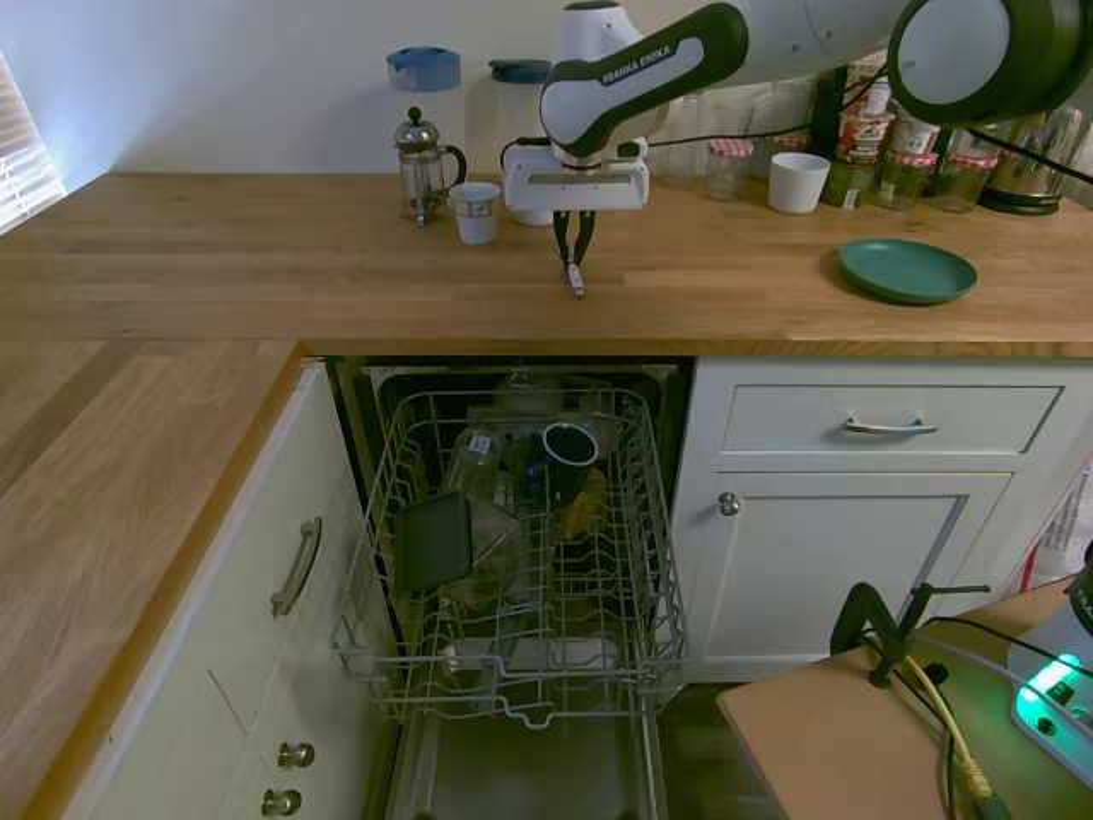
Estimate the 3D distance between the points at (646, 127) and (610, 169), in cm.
14.1
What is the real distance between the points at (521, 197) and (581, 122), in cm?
22.3
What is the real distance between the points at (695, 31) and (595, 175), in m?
0.32
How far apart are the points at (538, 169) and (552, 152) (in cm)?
2.9
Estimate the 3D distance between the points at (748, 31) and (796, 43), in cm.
4.2
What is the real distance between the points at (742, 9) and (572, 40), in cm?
25.7
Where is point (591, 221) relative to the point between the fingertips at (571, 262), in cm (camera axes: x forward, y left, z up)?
-5.5, -2.7, 4.7
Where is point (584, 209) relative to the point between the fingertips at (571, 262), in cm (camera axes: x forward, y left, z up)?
-6.9, -1.7, 6.0
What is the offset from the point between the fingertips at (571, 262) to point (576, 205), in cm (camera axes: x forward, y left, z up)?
-8.1, -0.4, 6.1
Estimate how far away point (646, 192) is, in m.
0.94
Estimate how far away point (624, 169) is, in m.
0.91
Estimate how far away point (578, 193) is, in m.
0.93
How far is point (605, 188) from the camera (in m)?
0.93
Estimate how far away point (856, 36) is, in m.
0.56
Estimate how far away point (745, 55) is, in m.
0.60
